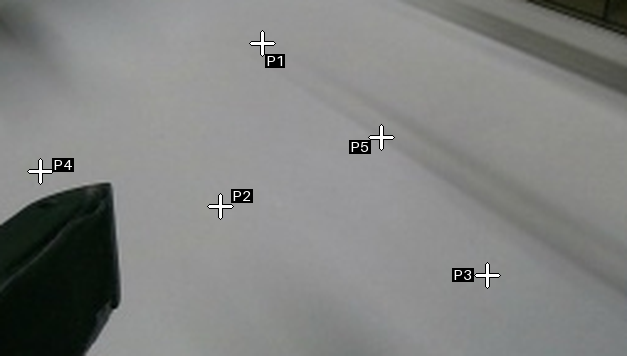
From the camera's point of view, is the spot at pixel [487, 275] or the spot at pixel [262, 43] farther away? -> Farther: the spot at pixel [262, 43]
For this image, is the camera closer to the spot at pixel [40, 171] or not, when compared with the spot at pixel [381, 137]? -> No.
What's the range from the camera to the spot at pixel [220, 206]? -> The spot at pixel [220, 206] sits about 21.3 cm away.
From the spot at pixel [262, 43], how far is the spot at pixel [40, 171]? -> I'd say 12.4 cm.
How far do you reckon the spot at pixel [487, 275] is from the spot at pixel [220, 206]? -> It comes to 10.3 cm.
